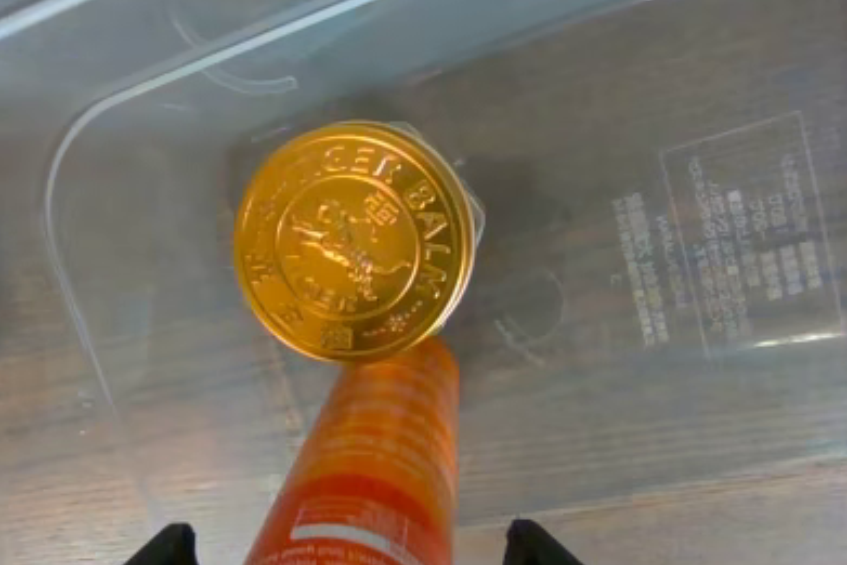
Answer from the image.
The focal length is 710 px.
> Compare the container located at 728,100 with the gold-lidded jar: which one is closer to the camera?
When the container located at 728,100 and the gold-lidded jar are compared by distance to the camera, the closer is the gold-lidded jar.
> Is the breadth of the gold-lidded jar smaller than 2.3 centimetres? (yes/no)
No.
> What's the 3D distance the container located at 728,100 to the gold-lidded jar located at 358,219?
The actual distance between the container located at 728,100 and the gold-lidded jar located at 358,219 is close to 9.4 centimetres.
